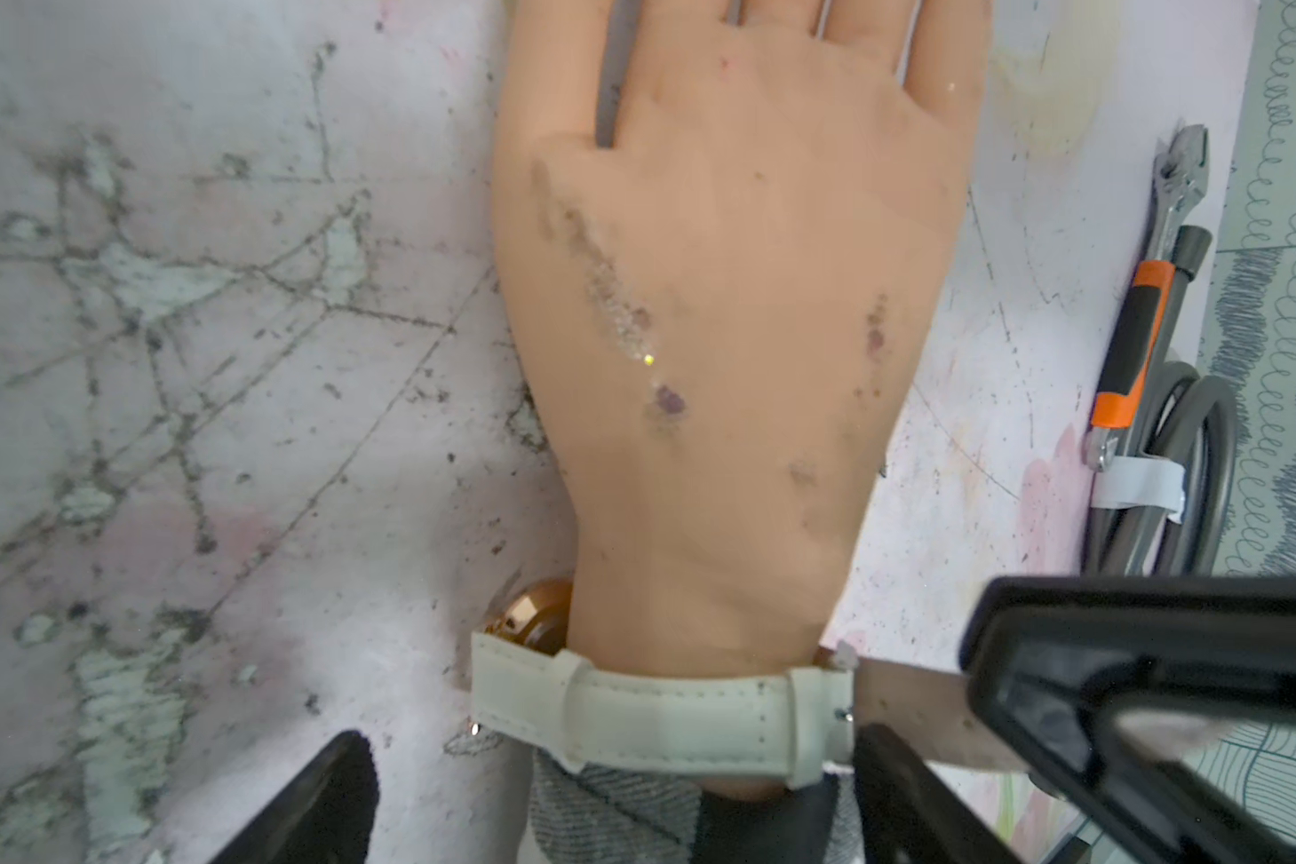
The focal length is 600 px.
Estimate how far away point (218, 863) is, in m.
0.07
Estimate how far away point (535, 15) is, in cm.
10.0
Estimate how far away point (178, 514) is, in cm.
9.0
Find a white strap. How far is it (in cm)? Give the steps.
Location: (759, 725)
Edge pixels: (473, 696), (853, 735)
Apparent size = √((853 − 473)² + (735 − 696)²) = 382 px
Actual size ≈ 6.4 cm
Depth = focal length × actual size / apparent size = 600 × 6.4 / 382 = 10.1 cm
